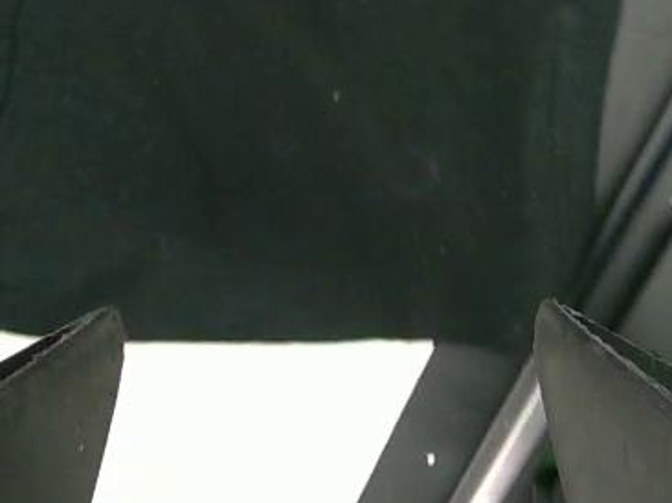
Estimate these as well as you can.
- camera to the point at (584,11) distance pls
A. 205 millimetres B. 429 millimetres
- A. 205 millimetres
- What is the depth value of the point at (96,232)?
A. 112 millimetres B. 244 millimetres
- B. 244 millimetres
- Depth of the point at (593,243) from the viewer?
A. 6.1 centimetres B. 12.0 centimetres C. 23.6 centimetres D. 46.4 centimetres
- C. 23.6 centimetres
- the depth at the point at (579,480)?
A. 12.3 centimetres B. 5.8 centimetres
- A. 12.3 centimetres
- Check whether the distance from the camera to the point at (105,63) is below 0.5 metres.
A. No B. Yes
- B. Yes
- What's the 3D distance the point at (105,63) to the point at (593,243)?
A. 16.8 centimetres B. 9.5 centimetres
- A. 16.8 centimetres
